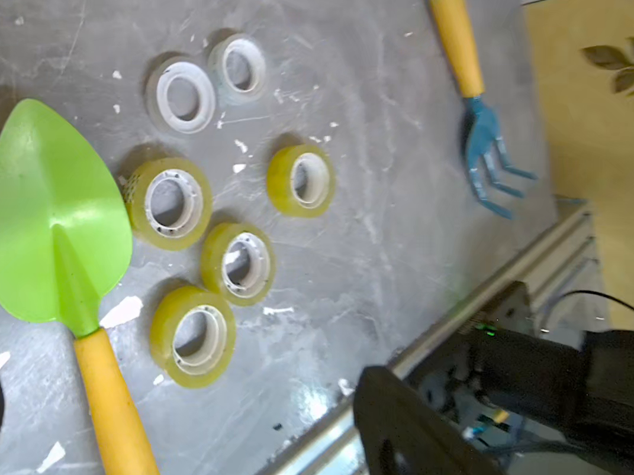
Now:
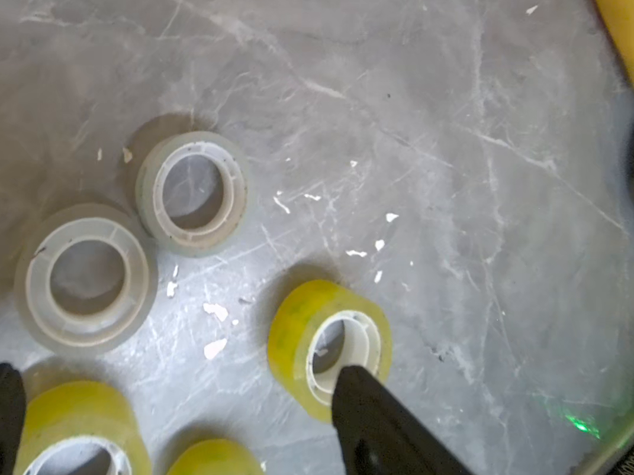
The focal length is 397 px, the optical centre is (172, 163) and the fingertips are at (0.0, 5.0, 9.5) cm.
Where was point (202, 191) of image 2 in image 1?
[240, 75]
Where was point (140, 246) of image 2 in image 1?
[212, 89]
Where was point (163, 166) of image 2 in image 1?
[226, 50]
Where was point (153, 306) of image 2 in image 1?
[211, 129]
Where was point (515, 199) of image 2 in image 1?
[399, 138]
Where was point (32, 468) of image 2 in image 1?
[150, 188]
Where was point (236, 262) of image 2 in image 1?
[254, 121]
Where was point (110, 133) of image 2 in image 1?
[198, 28]
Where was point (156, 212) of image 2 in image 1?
[222, 71]
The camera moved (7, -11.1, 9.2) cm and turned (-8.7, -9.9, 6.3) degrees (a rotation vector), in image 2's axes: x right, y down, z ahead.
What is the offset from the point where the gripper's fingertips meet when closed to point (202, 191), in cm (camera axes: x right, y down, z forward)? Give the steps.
In image 1: (240, 75)
Lens distortion: small
With the camera's turn undone = (240, 75) rotated by (8.7, 9.9, -6.3) degrees = (304, -8)
Disparity in y = -8 - 191 = -199 px
Pixels from centre = -8 - 163 = -171 px
Depth = (focal length * move down - pixels from centre * move ahead) / disparity = (397 * (-11.1) - (-171) * 9.2) / (-199) = (-4406.7 - (-1573.2)) / (-199) = -2833.5 / (-199) = 14.2 cm
Right of the camera = (x - centre x) * depth / focal length = (202 - 172) * 14.2 / 397 = 1.1 cm
Down from the camera = (y - centre y) * depth / focal length = (191 - 163) * 14.2 / 397 = 1.0 cm
Offset = (right, down, depth) - fingertips = (1.1, 1.0, 14.2) - (0.0, 5.0, 9.5) = (1.1, -4.0, 4.7) cm
Between the fingers? no
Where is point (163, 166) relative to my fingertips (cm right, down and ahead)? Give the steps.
In image 1: (226, 50)
Lens distortion: small
With the camera's turn undone = (226, 50) rotated by (8.7, 9.9, -6.3) degrees = (286, -34)
Disparity in y = -34 - 166 = -200 px
Pixels from centre = -34 - 163 = -197 px
Depth = (focal length * move down - pixels from centre * move ahead) / disparity = (397 * (-11.1) - (-197) * 9.2) / (-200) = (-4406.7 - (-1812.4)) / (-200) = -2594.3 / (-200) = 13.0 cm
Right of the camera = (x - centre x) * depth / focal length = (163 - 172) * 13.0 / 397 = -0.3 cm
Down from the camera = (y - centre y) * depth / focal length = (166 - 163) * 13.0 / 397 = 0.1 cm
Offset = (right, down, depth) - fingertips = (-0.3, 0.1, 13.0) - (0.0, 5.0, 9.5) = (-0.3, -4.9, 3.5) cm
Between the fingers? no
